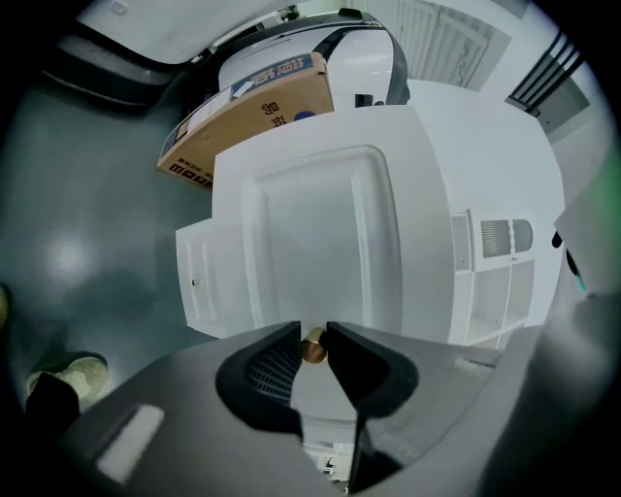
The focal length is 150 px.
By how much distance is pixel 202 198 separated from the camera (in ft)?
1.999

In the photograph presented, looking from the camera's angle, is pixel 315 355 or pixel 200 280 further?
pixel 200 280

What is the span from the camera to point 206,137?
333mm

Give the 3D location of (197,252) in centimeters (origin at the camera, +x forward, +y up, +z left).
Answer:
(41.3, -1.2, 37.5)

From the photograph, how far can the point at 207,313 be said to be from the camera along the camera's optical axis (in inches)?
15.95

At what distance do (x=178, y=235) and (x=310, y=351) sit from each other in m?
0.666

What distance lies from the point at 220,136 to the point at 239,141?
0.061m

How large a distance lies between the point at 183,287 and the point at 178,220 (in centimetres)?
29.3

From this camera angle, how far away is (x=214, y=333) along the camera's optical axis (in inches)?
15.69

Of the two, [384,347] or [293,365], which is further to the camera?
[293,365]

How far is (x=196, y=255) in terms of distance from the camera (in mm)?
415

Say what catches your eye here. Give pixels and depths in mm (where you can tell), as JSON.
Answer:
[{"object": "drawer", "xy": [319, 243]}, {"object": "small brass knob", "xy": [313, 348], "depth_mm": 86}]

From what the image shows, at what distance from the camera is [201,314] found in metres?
0.417

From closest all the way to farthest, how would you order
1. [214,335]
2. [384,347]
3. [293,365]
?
[384,347] → [293,365] → [214,335]

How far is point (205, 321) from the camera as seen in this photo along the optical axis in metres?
0.412

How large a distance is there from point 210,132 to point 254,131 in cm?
14.0

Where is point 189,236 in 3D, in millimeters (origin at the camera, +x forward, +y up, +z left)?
(431, 46, 430)

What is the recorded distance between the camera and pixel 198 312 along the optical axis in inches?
16.65
